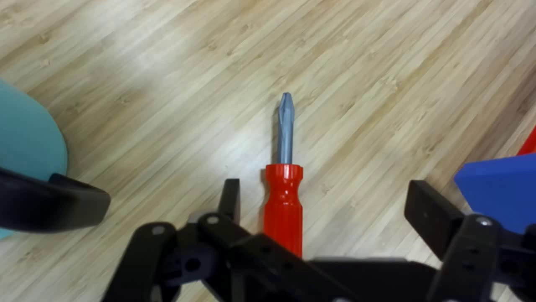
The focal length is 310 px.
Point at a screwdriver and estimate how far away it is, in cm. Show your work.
Position in the image: (284, 197)
Endpoints: (265, 174), (302, 174)
Size in pixels = 302 - 265 = 37 px
Physical size: about 2.4 cm
Distance = focal length * physical size / size in pixels = 310 * 2.4 / 37 = 20.1 cm
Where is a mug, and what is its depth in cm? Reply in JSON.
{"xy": [25, 134], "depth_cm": 14.2}
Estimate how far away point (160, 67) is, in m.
0.206
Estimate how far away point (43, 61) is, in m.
0.193
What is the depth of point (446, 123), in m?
0.244
